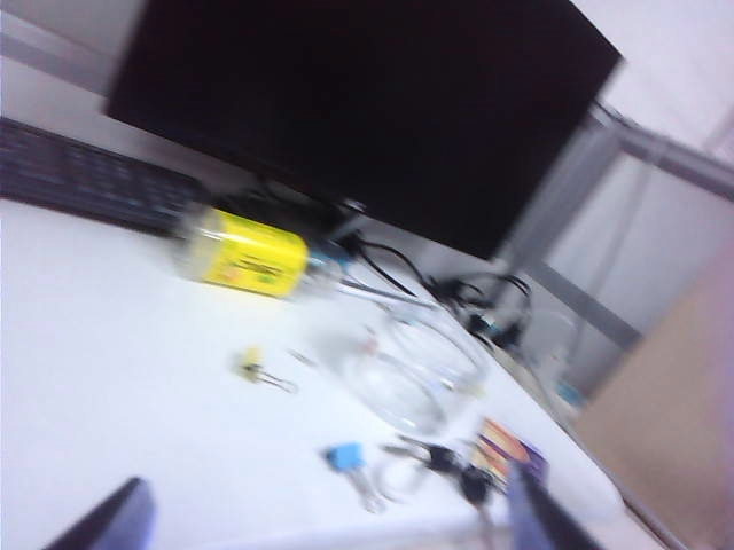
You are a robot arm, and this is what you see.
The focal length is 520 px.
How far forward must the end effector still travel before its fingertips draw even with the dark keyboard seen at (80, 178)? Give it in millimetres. 364 mm
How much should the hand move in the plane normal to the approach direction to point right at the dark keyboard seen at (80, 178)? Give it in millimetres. 246 mm left, 64 mm down
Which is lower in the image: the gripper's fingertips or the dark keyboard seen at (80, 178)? the gripper's fingertips
